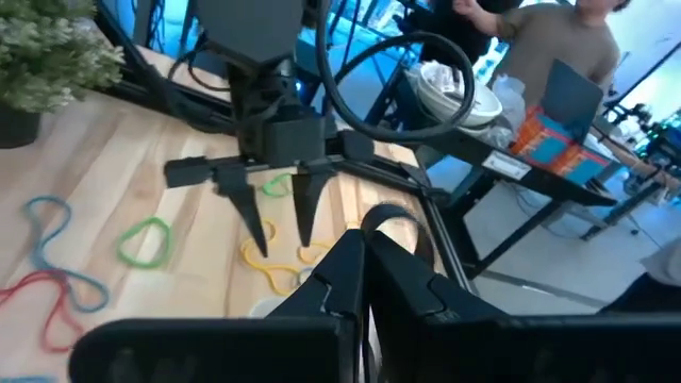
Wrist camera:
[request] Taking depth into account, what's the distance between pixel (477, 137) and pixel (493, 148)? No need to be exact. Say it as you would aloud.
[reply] eight centimetres
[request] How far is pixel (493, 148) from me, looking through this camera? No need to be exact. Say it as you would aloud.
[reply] one hundred twenty-one centimetres
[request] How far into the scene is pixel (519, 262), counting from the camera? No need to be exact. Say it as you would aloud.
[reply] two hundred thirty-one centimetres
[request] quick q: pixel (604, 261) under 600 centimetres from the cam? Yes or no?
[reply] yes
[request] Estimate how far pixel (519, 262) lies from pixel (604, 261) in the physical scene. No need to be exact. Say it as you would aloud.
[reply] one hundred twenty-five centimetres
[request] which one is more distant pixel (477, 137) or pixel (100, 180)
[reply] pixel (477, 137)
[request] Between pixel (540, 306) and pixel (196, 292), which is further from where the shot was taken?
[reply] pixel (540, 306)
